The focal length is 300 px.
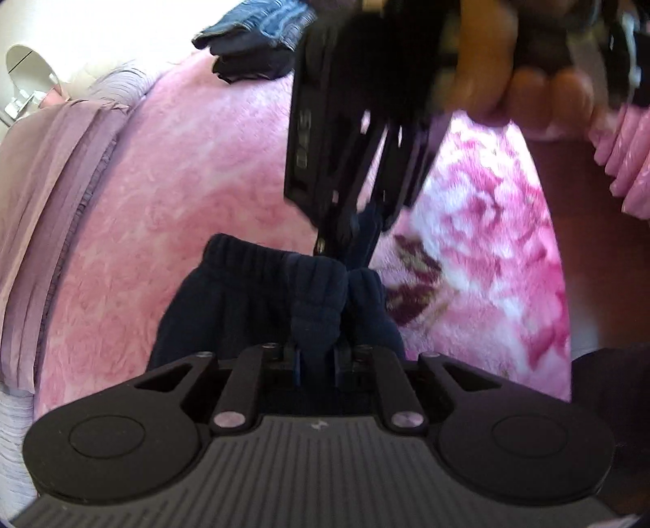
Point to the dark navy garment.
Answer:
[259, 308]

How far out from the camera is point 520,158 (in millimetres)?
195

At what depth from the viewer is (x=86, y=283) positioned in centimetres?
43.8

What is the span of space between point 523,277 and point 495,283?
2.0 cm

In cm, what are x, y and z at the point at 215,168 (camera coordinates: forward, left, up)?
(37.1, 14.1, 12.9)

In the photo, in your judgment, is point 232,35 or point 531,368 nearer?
point 531,368

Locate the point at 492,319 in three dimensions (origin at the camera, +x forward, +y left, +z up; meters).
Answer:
(0.160, -0.105, -0.034)

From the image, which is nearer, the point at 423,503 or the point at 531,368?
the point at 423,503

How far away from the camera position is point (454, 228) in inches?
7.74

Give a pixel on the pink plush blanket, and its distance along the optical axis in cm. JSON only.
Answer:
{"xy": [170, 195], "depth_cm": 40.2}

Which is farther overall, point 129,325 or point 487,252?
point 129,325

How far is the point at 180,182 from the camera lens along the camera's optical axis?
0.402 m

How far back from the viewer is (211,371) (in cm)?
8.2

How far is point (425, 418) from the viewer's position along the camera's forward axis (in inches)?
2.37

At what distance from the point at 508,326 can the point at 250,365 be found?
15.2cm

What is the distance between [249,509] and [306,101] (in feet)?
0.372

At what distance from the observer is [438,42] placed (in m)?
0.080

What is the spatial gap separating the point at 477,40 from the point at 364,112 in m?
0.051

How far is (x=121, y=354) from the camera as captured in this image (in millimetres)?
312
